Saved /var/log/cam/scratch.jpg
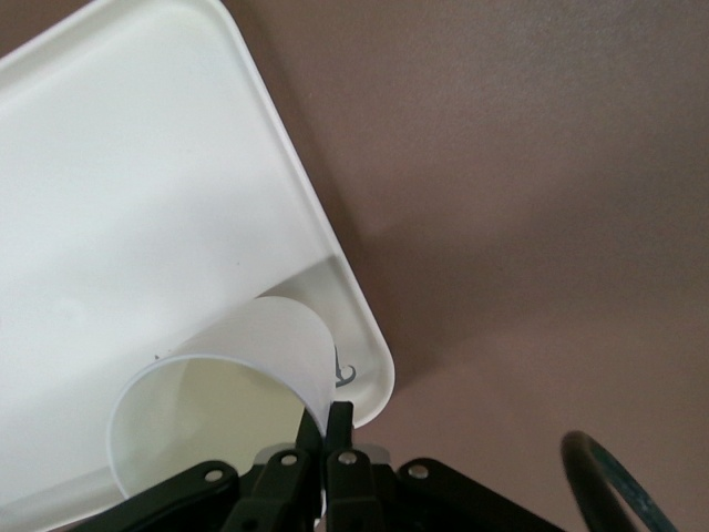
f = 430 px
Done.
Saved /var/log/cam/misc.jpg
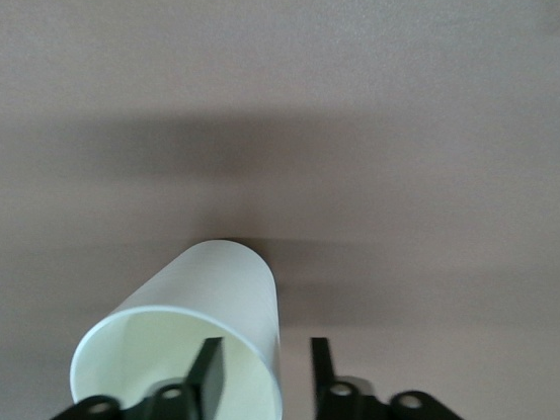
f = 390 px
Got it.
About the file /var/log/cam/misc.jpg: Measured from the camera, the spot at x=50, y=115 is 0.18 m away.
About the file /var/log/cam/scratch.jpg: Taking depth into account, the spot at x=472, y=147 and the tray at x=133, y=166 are 0.15 m apart.
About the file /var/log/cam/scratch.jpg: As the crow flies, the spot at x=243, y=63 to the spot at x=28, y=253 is 0.14 m.
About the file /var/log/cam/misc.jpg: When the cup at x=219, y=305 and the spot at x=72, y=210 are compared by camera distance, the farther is the spot at x=72, y=210.
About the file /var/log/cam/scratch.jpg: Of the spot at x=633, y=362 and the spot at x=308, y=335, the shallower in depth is the spot at x=308, y=335.
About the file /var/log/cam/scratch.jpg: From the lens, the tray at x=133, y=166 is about 0.19 m away.
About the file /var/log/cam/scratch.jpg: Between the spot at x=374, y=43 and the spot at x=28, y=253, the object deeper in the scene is the spot at x=28, y=253.
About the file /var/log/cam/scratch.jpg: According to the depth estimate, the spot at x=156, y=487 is 0.10 m from the camera.
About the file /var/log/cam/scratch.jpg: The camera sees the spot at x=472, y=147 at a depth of 0.18 m.
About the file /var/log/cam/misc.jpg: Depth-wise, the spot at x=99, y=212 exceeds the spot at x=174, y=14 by 0.03 m.
